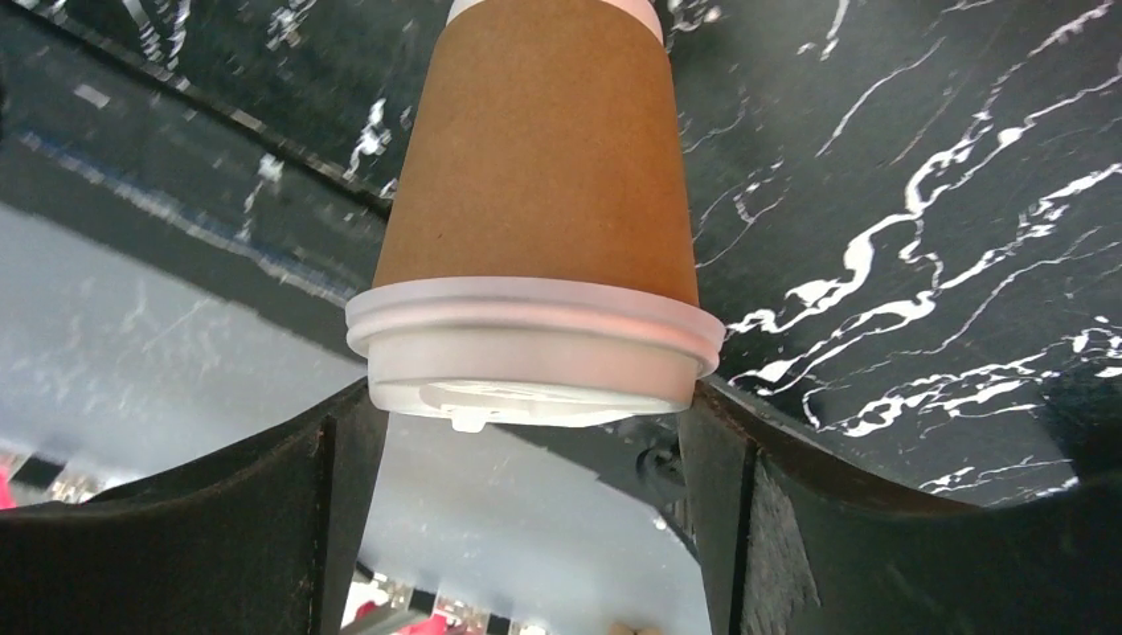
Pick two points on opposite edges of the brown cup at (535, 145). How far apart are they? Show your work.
Real size: about 6.3 cm
Opposite edges: (412, 139), (680, 154)
Size in pixels = sqrt((680 - 412)^2 + (154 - 139)^2) = 268 px
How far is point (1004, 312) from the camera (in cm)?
27.5
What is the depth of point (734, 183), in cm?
24.3
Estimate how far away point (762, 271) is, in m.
0.276
